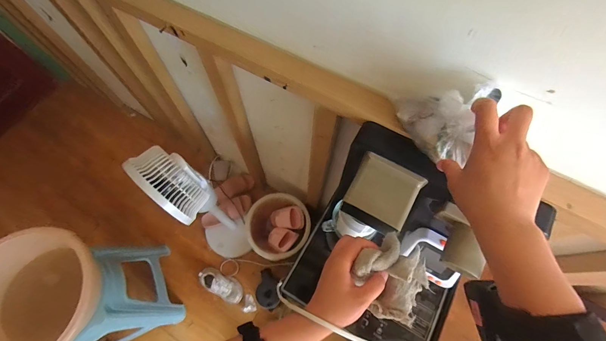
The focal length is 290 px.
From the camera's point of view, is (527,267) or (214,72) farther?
(214,72)

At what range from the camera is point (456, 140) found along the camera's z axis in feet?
1.252

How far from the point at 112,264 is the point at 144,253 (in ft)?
0.651

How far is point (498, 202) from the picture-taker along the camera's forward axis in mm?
281

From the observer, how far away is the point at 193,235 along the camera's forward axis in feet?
4.406

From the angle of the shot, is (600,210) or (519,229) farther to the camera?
(600,210)

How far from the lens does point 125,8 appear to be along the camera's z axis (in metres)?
0.689

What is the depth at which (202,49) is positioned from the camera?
0.601 meters

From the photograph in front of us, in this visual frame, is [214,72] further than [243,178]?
No

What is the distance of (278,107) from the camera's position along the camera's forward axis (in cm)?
88.1

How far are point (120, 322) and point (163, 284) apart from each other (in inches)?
10.43

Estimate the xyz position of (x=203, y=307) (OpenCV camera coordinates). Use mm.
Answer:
(-438, 605, 1256)

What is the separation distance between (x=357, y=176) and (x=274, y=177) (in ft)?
2.427

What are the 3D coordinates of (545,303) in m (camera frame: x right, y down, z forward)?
(0.199, 0.110, 0.234)

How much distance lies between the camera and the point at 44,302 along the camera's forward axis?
854mm

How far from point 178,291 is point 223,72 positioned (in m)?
1.050

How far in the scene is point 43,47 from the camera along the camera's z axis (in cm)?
152.8

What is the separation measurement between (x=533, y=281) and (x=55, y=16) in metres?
1.678

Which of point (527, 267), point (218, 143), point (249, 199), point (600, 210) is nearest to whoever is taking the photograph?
point (527, 267)

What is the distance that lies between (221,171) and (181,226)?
34.4 centimetres

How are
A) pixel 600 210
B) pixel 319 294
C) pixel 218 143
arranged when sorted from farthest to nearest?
pixel 218 143
pixel 600 210
pixel 319 294

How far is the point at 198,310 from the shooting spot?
4.113 ft

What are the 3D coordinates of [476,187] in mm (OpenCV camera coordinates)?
(180, 18, 297)
